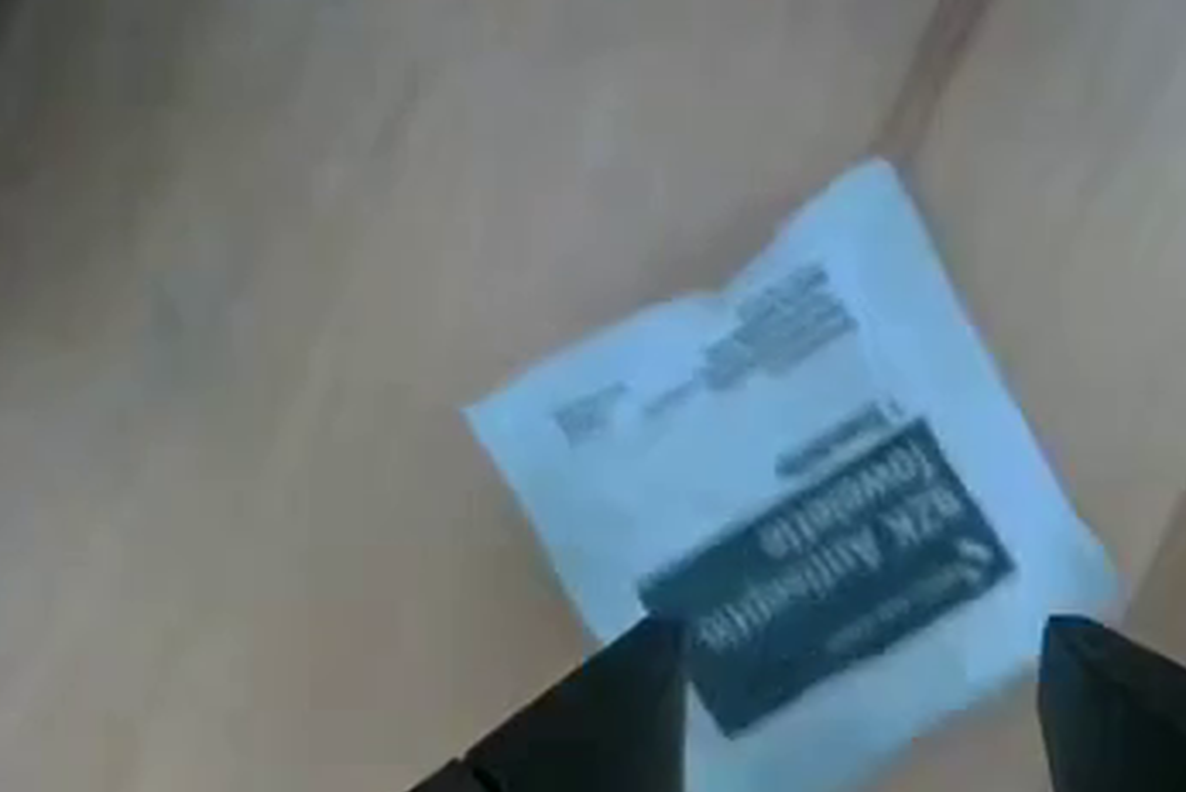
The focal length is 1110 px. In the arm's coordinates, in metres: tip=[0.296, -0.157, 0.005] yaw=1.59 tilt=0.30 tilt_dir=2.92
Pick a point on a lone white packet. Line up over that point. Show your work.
Lone white packet: pixel (793, 546)
Where the gripper would land: (838, 628)
Gap right in the picture ≈ -0.005 m
Gap up in the picture ≈ 0.009 m
Picture right, in the arm's axes = (cos(yaw), sin(yaw)) = (cos(1.59), sin(1.59)) = (-0.019, 1.000)
Picture up, in the arm's axes = (-sin(yaw), cos(yaw)) = (-1.000, -0.019)
Move = gap right · picture right + gap up · picture up = -0.005 · (-0.019, 1.000) + 0.009 · (-1.000, -0.019) = (-0.009, -0.005) m
New position = tip + move = (0.296, -0.157) + (-0.009, -0.005) = (0.287, -0.162) m
Distance to move = √((-0.009)² + (-0.005)²) = 0.010 m
Lined up already (within 0.02 m)? 0.010 < 0.02, so yes
